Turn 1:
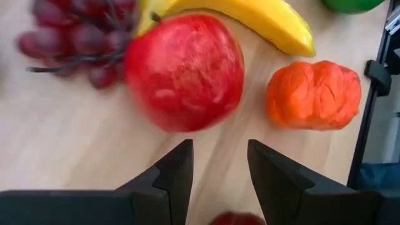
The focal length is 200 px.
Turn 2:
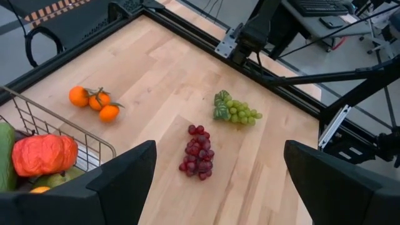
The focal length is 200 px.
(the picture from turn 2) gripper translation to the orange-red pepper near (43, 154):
22.3 cm to the left / 8.8 cm down / 13.8 cm forward.
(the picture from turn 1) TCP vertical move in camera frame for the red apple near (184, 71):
Up.
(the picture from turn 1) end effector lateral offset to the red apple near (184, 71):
1.9 cm to the left.
